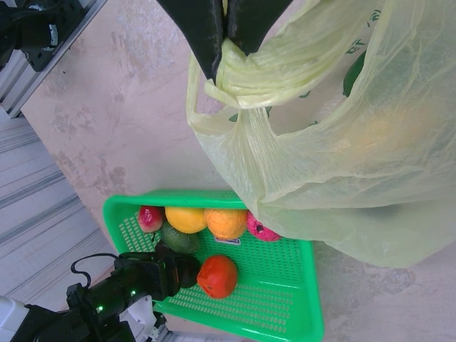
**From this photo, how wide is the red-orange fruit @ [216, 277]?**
Approximately 7.3 cm

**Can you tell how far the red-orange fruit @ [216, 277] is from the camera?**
Approximately 49.2 cm

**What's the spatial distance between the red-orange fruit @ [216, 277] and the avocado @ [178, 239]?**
Approximately 9.6 cm

